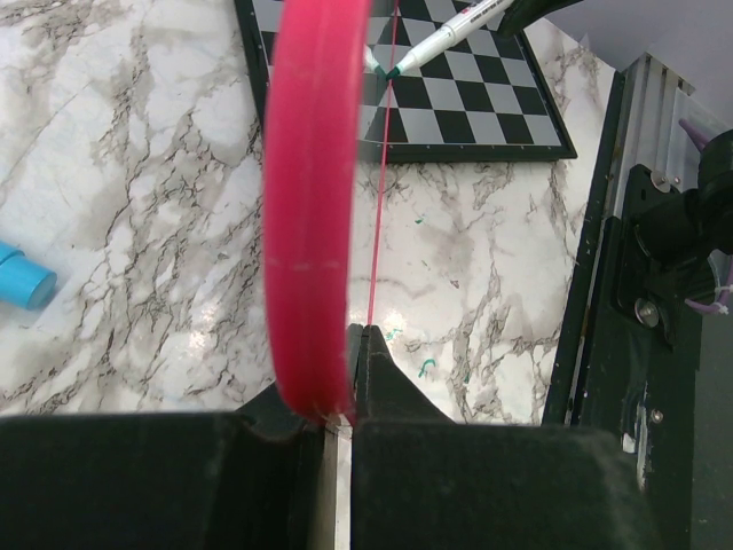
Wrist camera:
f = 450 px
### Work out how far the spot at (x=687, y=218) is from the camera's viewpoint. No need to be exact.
around 41 centimetres

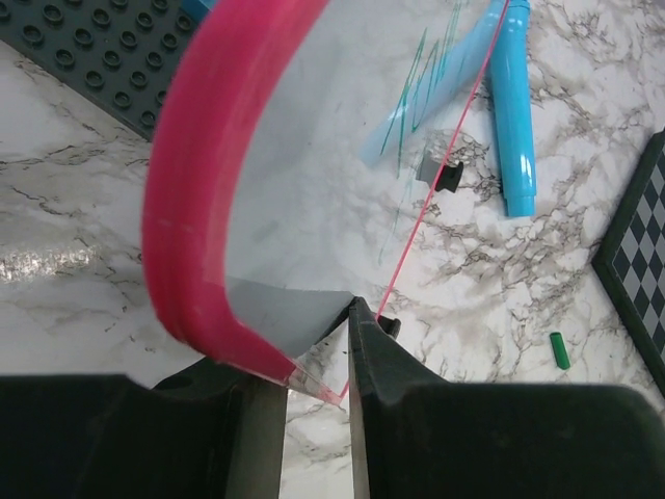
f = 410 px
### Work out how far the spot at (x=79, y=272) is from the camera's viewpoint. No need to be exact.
around 22 centimetres

